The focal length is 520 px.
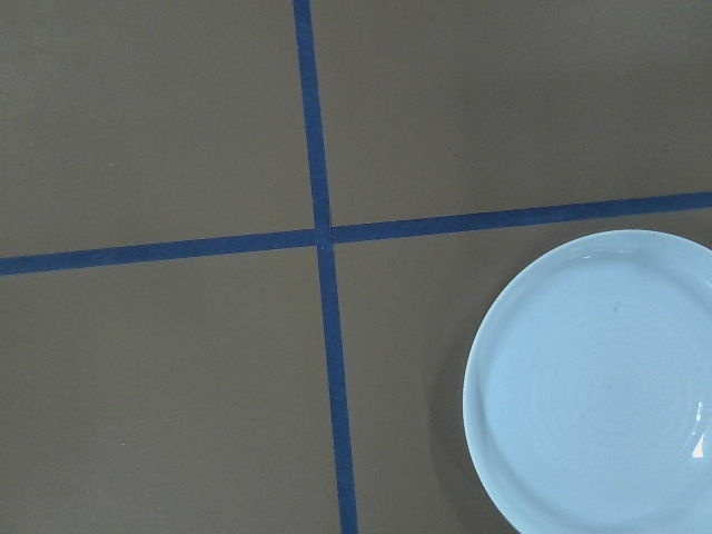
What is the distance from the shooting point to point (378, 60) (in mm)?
276

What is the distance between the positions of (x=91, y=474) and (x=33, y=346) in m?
0.071

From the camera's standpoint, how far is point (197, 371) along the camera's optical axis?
0.266m

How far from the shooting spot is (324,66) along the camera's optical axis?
27.5 cm

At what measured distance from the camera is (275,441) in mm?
266

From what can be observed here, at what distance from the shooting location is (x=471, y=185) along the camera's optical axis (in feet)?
0.898

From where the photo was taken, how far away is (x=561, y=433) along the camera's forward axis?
0.279 meters

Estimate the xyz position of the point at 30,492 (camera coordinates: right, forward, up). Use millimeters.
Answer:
(-162, 261, -108)

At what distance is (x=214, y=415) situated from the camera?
265 mm

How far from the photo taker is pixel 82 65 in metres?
0.272

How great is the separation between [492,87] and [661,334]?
16.0 centimetres

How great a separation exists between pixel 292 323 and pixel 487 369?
10.5 cm

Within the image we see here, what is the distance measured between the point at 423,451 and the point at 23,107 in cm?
27.2

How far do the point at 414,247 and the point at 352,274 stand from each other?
0.035 metres

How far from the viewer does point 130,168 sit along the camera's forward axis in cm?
26.9

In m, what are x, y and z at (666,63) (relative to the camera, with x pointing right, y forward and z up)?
(0.167, 0.280, 0.114)

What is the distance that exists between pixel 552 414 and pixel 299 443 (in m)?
0.134

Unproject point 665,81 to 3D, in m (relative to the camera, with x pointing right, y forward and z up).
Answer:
(0.166, 0.279, 0.104)
